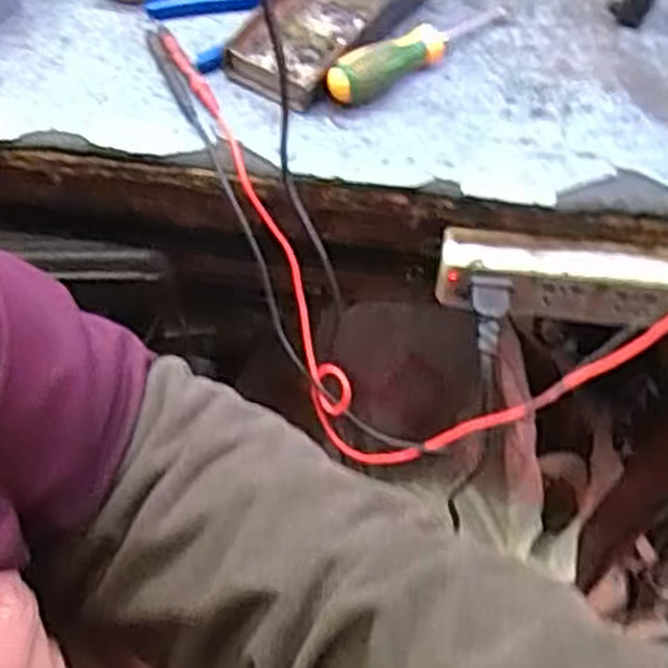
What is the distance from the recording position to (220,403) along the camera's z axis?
1.118ft

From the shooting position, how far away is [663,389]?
95.2cm

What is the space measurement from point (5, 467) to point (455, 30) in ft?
1.531

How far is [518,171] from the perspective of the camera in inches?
21.49

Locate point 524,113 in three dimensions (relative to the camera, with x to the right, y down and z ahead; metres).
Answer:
(0.121, -0.142, 0.581)

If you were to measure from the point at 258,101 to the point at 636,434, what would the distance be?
0.626 meters

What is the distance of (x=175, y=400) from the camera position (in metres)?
0.333

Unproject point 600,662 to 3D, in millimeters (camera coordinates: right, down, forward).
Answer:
(75, 93, 270)

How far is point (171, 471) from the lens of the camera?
1.048 feet

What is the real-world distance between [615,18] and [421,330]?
46.0 cm

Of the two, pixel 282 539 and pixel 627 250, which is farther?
pixel 627 250

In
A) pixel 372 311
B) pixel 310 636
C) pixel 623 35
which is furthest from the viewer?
pixel 372 311

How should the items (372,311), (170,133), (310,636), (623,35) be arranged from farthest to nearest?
(372,311), (623,35), (170,133), (310,636)

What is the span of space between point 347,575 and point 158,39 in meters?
0.429

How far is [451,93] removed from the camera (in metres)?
0.588

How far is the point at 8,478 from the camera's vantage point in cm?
28.0

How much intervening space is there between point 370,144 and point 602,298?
16.8 centimetres

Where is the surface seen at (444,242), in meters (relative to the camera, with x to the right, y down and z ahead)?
(0.067, -0.057, 0.554)

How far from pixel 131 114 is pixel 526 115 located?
9.99 inches

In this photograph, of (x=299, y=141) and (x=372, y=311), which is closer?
(x=299, y=141)

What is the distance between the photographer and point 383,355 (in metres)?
1.067

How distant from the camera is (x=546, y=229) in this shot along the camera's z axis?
1.785 feet
